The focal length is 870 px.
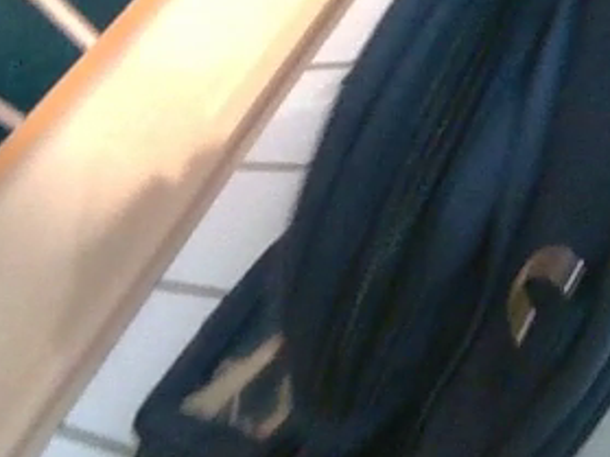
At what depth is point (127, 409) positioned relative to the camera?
1.589 feet

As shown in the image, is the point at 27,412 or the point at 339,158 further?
the point at 27,412

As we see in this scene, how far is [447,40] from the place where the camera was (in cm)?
13.2

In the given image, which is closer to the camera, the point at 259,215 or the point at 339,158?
the point at 339,158

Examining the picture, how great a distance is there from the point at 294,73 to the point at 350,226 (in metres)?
0.514

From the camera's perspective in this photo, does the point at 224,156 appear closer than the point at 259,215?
No

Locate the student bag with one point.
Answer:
[554,160]

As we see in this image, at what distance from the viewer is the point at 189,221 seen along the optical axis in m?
0.592

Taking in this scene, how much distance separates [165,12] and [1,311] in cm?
22.1

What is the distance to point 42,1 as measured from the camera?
0.532 metres

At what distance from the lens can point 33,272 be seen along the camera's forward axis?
0.537m

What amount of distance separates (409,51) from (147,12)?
1.584ft

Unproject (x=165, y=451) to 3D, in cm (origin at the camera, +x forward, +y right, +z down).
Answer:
(34.0, -5.2, 8.4)

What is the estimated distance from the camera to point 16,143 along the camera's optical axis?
1.721ft

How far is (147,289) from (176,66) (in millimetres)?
155

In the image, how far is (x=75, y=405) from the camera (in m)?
0.511

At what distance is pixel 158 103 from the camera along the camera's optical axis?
59.6 cm

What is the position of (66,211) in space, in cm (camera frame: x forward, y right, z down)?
(55.0, -14.3, -1.1)
